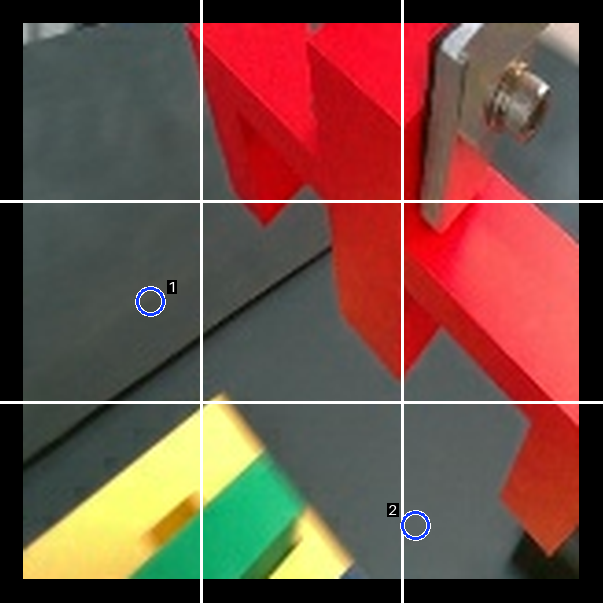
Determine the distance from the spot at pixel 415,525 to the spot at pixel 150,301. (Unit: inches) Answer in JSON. {"estimate_in": 9.7}
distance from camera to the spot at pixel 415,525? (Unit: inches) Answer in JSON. {"estimate_in": 17.3}
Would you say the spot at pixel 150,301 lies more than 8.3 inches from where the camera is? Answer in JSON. {"estimate": true}
